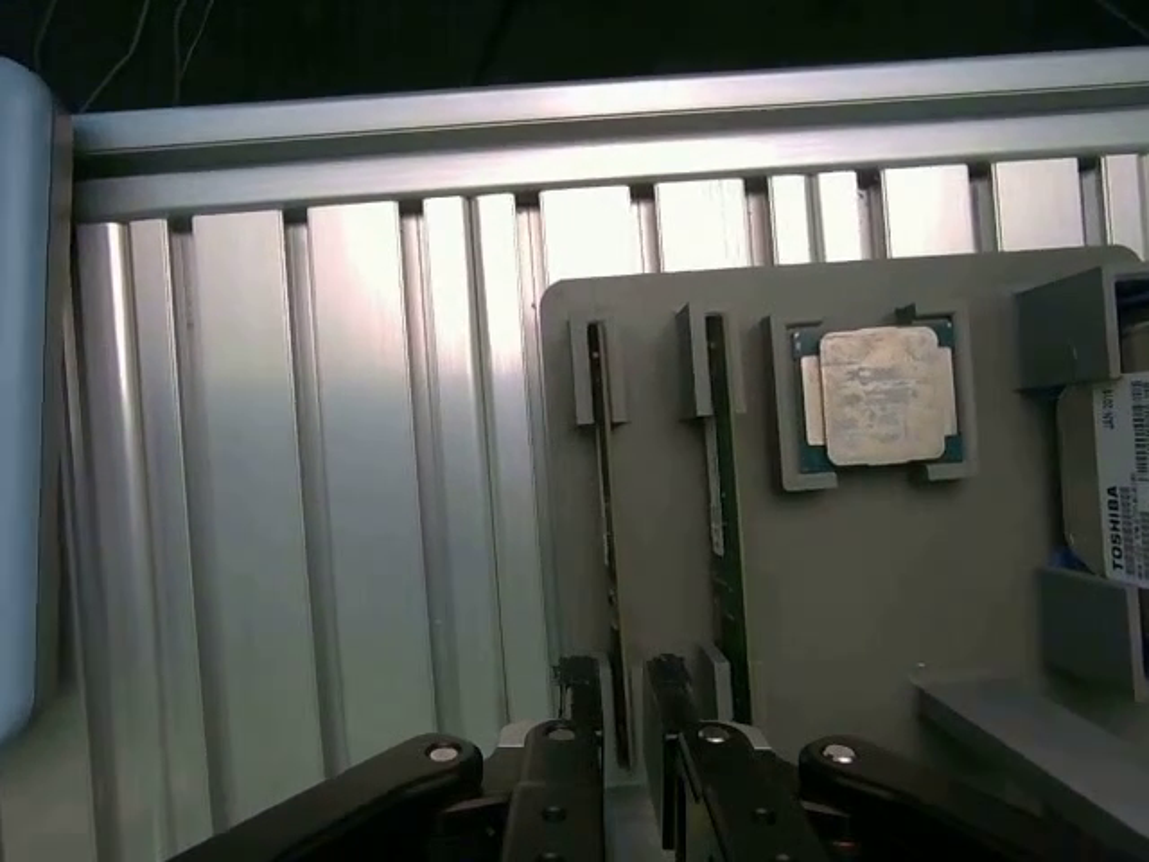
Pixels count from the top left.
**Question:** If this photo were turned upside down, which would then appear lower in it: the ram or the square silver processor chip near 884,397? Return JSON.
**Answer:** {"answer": "the square silver processor chip"}

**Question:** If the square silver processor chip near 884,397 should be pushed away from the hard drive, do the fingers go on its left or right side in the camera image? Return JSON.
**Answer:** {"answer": "right"}

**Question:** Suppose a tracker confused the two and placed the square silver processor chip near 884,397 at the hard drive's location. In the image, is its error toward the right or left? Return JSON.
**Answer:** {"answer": "right"}

